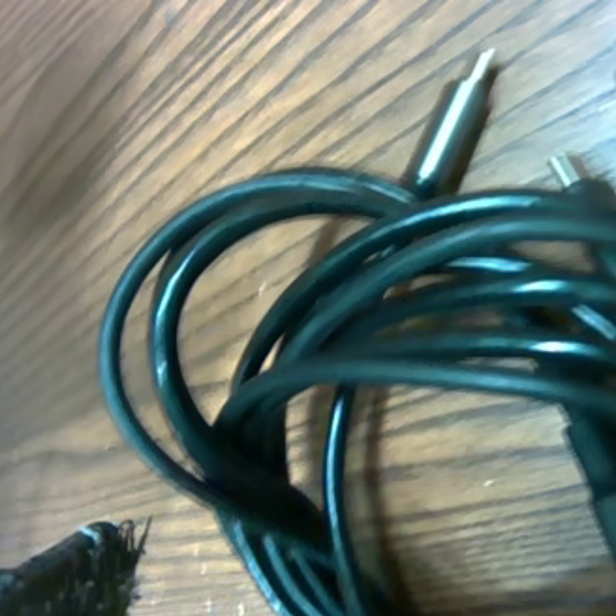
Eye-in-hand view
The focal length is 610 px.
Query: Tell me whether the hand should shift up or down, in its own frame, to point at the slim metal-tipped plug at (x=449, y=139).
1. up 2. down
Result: 1
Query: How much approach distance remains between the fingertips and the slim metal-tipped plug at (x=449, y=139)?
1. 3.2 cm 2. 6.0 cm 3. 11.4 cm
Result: 2
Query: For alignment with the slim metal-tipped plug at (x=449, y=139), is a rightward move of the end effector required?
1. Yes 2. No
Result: 1
